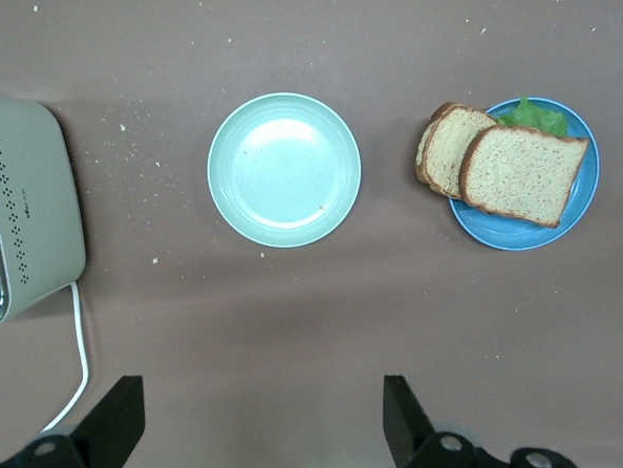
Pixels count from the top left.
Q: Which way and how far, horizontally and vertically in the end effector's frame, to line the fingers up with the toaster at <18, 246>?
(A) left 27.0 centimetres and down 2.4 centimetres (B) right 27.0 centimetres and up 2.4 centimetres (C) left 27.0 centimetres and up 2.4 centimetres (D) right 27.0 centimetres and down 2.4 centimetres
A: (C) left 27.0 centimetres and up 2.4 centimetres
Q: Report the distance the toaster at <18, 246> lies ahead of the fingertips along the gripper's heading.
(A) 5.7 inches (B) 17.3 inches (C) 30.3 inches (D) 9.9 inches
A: (D) 9.9 inches
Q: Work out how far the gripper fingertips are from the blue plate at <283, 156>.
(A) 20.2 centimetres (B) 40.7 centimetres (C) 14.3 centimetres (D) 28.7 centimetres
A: (B) 40.7 centimetres
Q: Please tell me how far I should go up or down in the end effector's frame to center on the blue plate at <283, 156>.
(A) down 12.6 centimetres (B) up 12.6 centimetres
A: (B) up 12.6 centimetres
